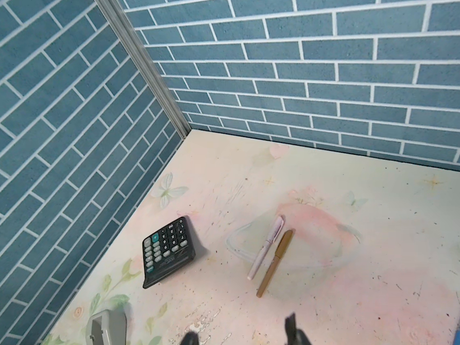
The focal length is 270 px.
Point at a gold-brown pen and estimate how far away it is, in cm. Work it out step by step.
Location: (288, 234)
Edges: (257, 296), (291, 229)
Apparent size = sqrt((291 - 257)^2 + (296 - 229)^2) = 75 px
Real size: about 14.1 cm
Depth = focal length * real size / apparent size = 270 * 14.1 / 75 = 50.8 cm
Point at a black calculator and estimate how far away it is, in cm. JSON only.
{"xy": [166, 248], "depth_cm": 61.7}
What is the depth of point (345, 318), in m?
0.45
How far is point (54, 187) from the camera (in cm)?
62.1
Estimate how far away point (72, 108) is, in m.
0.62
